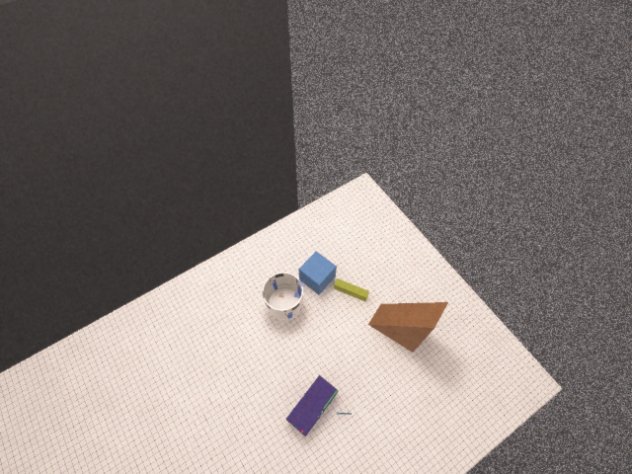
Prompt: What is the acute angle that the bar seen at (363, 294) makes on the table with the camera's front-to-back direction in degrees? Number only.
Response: 67

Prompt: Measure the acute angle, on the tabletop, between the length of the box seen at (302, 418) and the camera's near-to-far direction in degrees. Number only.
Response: 38

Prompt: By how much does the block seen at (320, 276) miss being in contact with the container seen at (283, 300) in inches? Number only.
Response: 0.8

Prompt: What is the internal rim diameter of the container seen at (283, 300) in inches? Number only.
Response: 2.8

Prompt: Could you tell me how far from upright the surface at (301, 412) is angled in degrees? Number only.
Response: 90

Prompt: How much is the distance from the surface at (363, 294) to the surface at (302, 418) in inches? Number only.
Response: 9.8

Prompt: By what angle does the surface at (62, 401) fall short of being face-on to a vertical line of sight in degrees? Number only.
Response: 0

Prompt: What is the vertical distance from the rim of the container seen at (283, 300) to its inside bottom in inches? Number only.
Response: 2.5

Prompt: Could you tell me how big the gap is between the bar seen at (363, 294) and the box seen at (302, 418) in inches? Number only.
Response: 6.6

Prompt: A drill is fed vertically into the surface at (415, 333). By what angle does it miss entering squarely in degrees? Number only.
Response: 90

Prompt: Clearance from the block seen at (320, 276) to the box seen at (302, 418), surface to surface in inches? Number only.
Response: 6.2

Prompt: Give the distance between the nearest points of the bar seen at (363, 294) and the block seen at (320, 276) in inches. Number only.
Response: 0.4

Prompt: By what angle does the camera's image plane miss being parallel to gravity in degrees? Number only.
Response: 61

